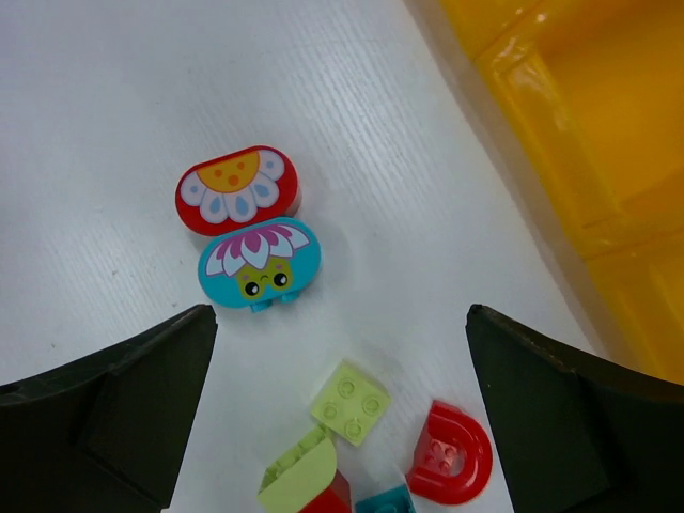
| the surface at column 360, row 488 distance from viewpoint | 23.9 cm. |
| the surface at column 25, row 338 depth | 23.9 cm. |
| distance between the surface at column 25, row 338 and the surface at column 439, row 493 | 24.7 cm. |
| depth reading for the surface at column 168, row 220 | 24.2 cm. |
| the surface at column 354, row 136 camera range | 24.6 cm. |
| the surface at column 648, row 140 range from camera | 24.6 cm. |
